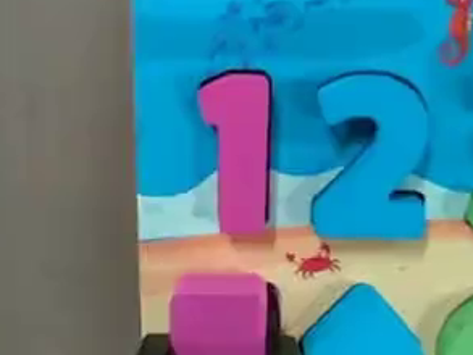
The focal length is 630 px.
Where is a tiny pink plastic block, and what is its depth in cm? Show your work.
Location: (217, 309)
Edge pixels: (171, 343), (265, 343)
Span in pixels = 265 - 171 = 94 px
True span ≈ 2.2 cm
Distance from the camera = focal length · true span / span in pixels = 630 · 2.2 / 94 = 14.7 cm
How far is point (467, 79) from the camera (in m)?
0.146
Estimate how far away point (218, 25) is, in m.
0.145
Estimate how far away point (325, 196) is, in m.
0.148
